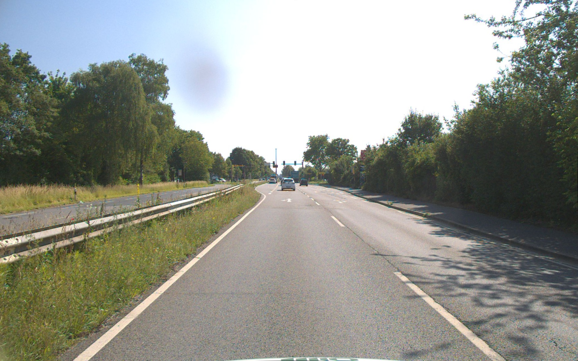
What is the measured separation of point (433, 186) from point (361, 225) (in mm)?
15613

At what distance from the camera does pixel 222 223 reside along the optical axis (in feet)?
50.1

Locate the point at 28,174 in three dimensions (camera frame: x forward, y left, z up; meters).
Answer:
(53.20, 29.01, 0.31)

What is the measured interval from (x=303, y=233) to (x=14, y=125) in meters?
39.7

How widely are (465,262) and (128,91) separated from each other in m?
51.1

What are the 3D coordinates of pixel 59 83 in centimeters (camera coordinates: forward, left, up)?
(6959, 3349, 1284)

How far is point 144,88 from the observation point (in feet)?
220

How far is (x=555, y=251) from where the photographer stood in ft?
36.4

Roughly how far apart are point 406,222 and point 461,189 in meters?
7.10

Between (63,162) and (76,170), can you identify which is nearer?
(63,162)

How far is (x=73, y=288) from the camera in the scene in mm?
5496

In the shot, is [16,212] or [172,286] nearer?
[172,286]

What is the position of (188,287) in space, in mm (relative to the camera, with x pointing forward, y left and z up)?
(6986, 1520, -1511)

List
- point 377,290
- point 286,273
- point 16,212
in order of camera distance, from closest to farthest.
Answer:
point 377,290
point 286,273
point 16,212

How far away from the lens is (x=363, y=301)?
6.23 m

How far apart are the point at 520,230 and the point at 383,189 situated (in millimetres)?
34701

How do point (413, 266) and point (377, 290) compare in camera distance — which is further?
point (413, 266)

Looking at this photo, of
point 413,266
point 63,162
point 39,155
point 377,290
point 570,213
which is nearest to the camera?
point 377,290

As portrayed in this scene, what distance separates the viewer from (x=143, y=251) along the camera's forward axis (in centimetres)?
777

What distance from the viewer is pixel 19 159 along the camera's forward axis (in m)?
46.2

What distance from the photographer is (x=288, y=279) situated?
748 centimetres

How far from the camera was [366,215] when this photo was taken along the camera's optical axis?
2088 centimetres

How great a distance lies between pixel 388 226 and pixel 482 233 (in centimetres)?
306
